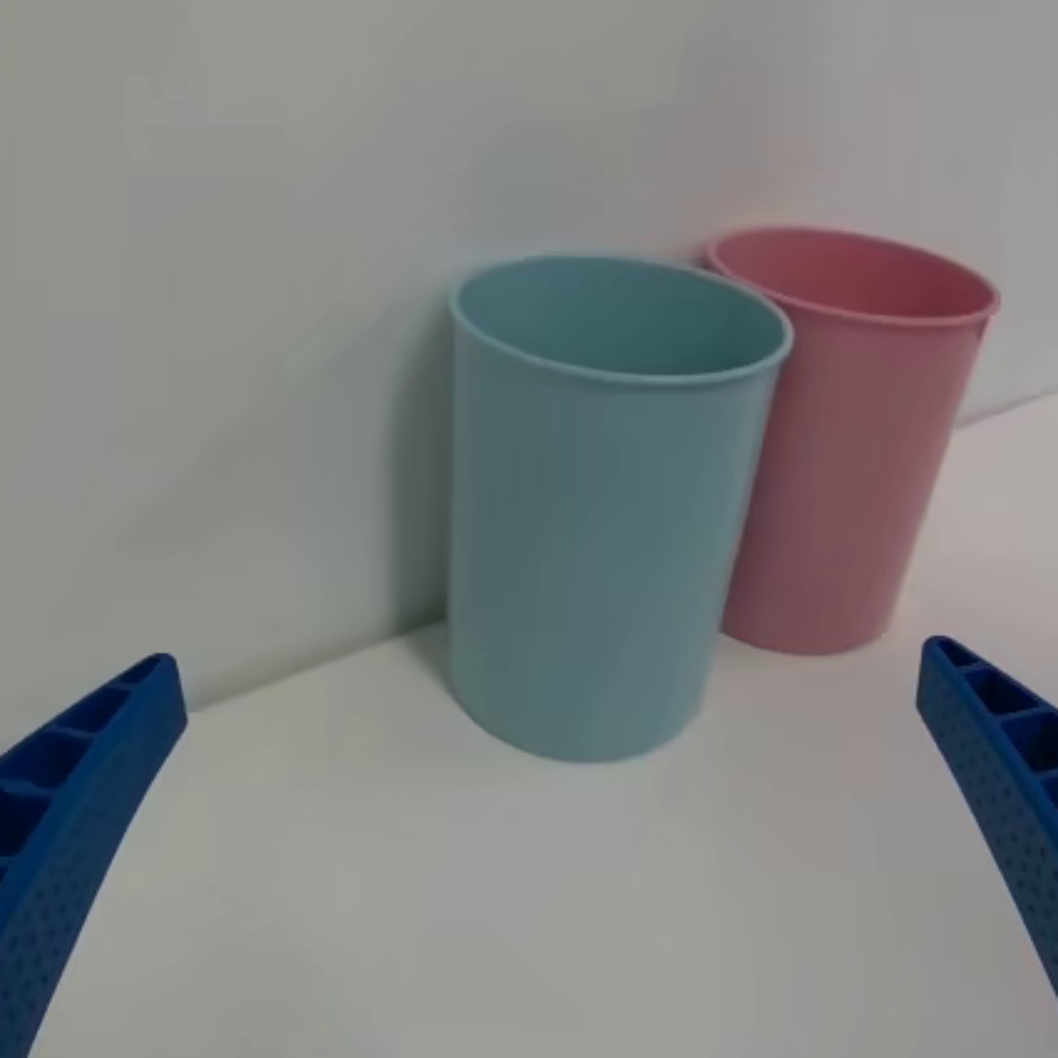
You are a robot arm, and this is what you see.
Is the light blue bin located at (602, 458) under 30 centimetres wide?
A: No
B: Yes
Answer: B
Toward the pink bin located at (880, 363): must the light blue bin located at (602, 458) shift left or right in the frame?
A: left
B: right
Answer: B
